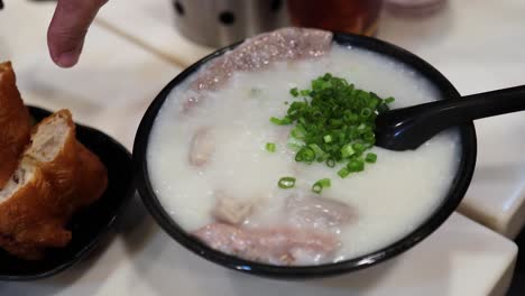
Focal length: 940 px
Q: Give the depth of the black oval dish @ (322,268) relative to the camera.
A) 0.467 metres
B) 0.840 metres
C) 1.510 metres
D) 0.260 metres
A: A
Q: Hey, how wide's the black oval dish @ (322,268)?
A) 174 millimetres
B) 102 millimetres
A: A
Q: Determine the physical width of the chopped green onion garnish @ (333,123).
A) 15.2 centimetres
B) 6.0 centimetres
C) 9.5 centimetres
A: B
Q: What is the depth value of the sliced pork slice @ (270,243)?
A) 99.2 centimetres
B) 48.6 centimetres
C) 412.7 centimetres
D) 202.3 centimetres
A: B
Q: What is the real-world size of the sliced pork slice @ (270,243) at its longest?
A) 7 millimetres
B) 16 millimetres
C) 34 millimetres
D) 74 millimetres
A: D
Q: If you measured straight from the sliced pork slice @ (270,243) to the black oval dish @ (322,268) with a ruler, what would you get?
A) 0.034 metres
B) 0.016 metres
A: A
